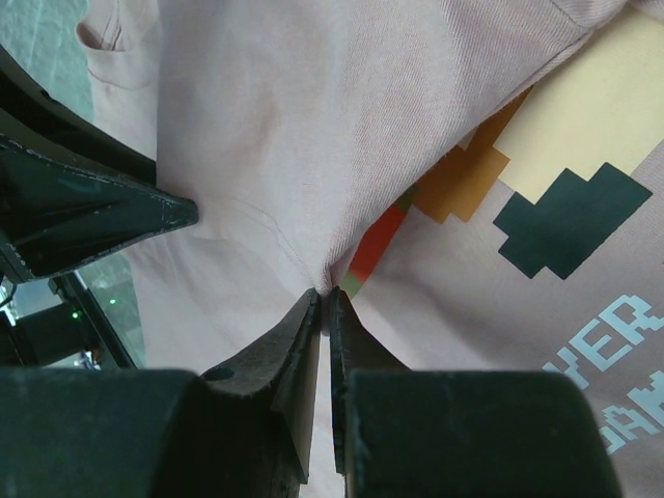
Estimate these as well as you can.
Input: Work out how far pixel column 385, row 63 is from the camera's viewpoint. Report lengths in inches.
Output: 4.9
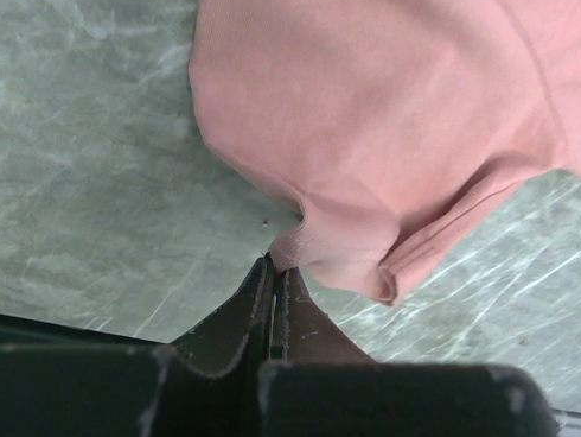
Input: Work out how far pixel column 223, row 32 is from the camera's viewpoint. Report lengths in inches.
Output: 5.9
